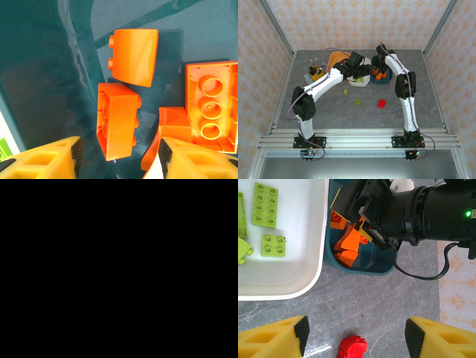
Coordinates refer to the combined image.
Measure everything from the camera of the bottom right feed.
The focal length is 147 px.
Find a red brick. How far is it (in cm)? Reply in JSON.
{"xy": [351, 347], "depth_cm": 28.2}
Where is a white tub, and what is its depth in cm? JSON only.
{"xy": [293, 283], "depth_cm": 23.8}
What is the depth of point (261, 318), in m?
0.227
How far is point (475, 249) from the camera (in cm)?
13.7
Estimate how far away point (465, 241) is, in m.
0.141
